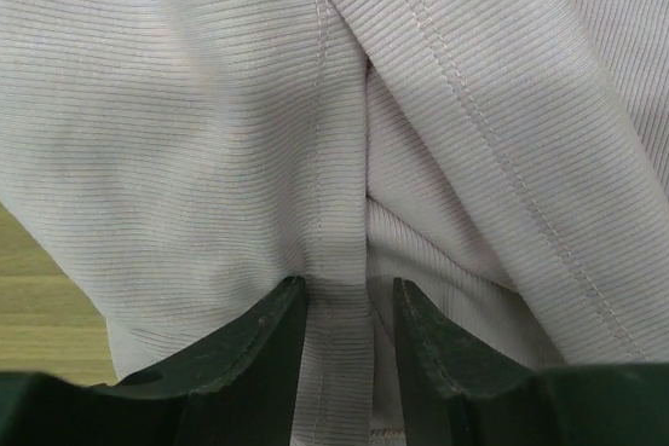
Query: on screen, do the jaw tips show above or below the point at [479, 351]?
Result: above
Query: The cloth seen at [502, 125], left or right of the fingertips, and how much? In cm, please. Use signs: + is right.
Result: 3.6
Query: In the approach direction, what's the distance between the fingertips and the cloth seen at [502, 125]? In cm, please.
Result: 0.5
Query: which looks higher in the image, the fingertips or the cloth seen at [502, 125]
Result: the cloth seen at [502, 125]
